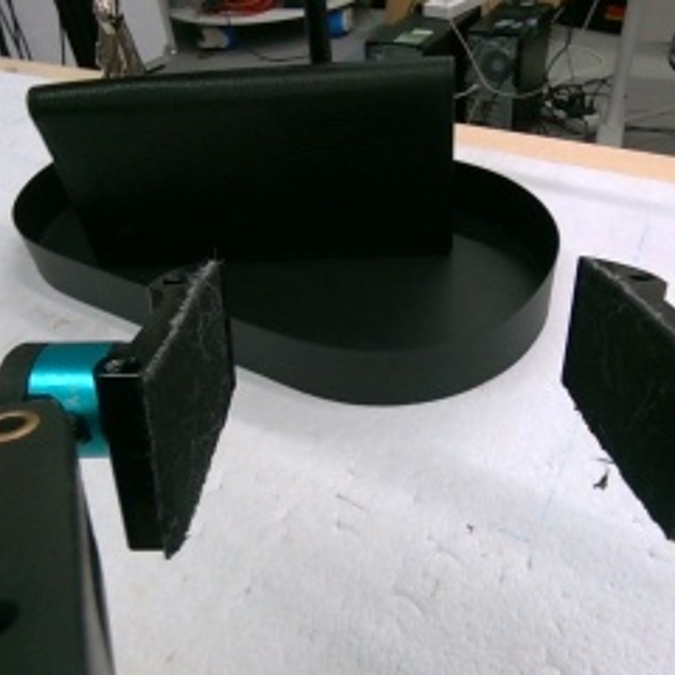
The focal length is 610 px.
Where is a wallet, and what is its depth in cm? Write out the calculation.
Location: (282, 161)
Opposite edges: (57, 171), (450, 155)
Size in the image = sqrt((450 - 57)^2 + (171 - 155)^2) = 393 px
Physical size ≈ 18.3 cm
Depth = focal length * physical size / size in the image = 610 * 18.3 / 393 = 28.4 cm
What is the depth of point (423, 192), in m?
0.283
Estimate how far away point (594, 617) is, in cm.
17.4
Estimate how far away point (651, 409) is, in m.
0.088
